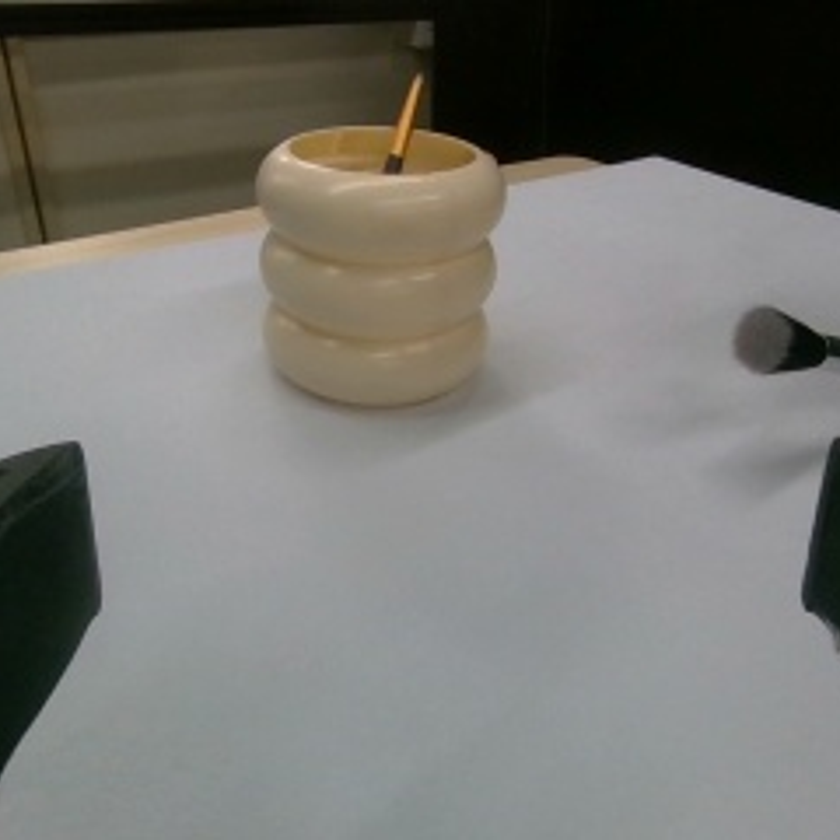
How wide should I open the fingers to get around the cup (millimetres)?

97 millimetres

